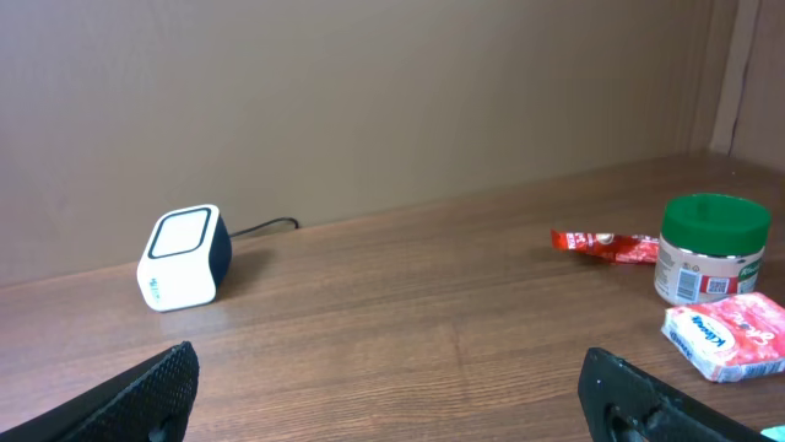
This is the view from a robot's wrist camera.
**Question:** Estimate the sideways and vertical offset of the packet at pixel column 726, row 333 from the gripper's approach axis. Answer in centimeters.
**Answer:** right by 24.2 cm, then down by 12.1 cm

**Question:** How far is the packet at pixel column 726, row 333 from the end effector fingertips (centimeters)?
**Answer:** 31.1 cm

